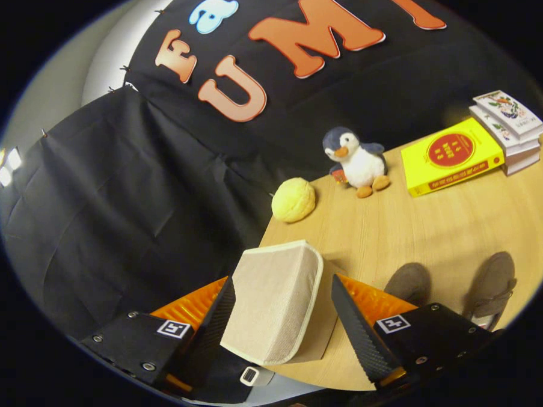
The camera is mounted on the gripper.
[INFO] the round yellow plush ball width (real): 15.1 cm
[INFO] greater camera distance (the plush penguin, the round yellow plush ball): the round yellow plush ball
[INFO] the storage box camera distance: 26.4 cm
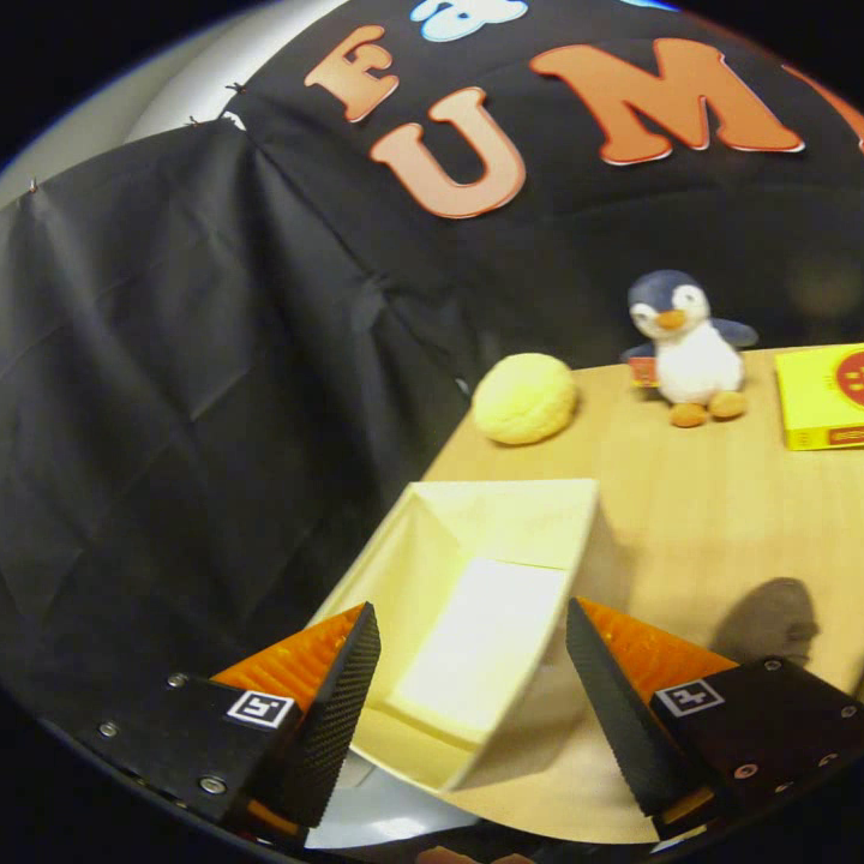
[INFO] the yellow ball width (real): 16.3 cm
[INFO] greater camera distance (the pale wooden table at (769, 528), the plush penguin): the plush penguin
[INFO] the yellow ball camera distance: 55.9 cm
